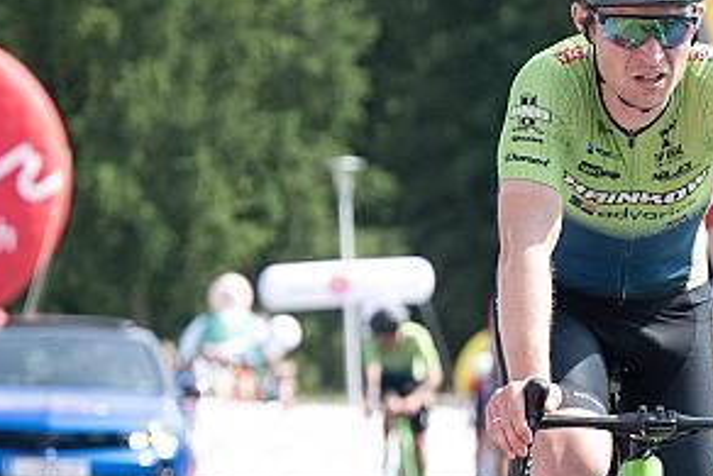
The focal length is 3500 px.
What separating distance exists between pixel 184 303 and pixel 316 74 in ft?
21.2

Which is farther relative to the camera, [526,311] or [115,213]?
[115,213]

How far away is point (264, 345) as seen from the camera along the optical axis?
3869 centimetres

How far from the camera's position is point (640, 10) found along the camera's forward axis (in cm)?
654

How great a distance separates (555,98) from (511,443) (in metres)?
0.80

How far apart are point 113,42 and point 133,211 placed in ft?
11.7

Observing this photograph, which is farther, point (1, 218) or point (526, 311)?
point (1, 218)

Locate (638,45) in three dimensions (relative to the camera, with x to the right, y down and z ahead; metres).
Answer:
(0.53, -0.36, 6.58)

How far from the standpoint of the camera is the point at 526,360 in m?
6.36

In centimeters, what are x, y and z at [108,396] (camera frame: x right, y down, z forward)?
(-169, 109, 2406)

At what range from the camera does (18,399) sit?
2359 cm

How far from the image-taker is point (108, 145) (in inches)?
2932

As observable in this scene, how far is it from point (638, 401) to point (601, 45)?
81 cm

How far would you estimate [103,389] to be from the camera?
24.5 metres

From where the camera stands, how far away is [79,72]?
7503cm

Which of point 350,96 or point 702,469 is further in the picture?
point 350,96

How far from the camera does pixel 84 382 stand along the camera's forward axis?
24.6 meters

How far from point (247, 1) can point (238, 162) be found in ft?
11.6

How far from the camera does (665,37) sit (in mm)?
6567

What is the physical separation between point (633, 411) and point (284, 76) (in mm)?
72249

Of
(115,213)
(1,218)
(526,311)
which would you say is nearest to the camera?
(526,311)

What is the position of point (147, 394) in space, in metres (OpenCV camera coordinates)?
(-1.45, 1.09, 24.47)

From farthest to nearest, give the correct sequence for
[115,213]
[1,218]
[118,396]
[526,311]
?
1. [115,213]
2. [1,218]
3. [118,396]
4. [526,311]
